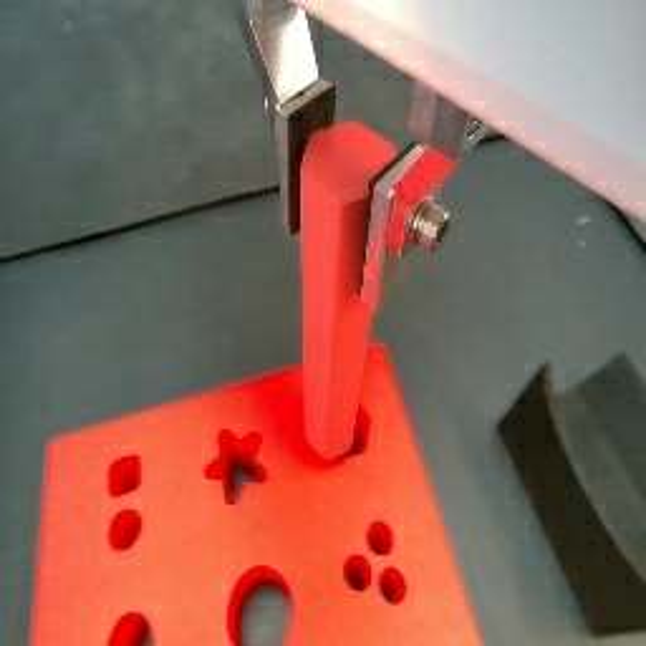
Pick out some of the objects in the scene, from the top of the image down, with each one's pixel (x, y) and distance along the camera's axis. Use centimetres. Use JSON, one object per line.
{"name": "black curved block", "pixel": [579, 455], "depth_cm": 30.0}
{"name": "red board with holes", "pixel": [160, 523], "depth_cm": 23.1}

